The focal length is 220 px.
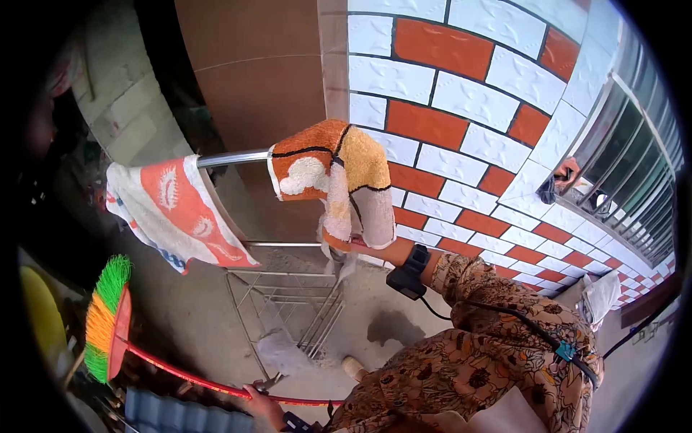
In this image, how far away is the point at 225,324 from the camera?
1.15 metres

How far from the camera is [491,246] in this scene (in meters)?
0.83

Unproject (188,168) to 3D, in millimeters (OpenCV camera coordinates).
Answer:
(-212, -67, 222)

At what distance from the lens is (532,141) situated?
395 mm

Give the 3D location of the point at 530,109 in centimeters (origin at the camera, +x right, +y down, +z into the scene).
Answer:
(41.4, -25.8, 33.8)

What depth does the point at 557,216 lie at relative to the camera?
535 mm

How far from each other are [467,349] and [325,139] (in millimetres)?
265

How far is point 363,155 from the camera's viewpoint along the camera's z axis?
0.23m

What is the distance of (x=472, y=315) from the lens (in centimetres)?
24.4

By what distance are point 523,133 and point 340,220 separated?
20.12 inches

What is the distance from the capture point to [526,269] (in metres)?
0.88

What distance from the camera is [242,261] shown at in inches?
18.68

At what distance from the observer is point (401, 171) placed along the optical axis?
0.68 m

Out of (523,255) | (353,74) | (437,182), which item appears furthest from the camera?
(523,255)

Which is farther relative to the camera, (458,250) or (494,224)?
(458,250)

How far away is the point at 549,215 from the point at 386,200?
2.344 feet

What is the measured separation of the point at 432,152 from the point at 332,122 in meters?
0.45

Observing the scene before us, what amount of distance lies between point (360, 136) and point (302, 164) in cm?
6.8

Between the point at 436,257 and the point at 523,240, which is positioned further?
the point at 523,240

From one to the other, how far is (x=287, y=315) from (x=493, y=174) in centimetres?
122.8

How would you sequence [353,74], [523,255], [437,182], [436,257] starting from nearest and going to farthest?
1. [436,257]
2. [353,74]
3. [437,182]
4. [523,255]

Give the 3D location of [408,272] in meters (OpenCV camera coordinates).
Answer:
(0.095, 0.089, 0.365)
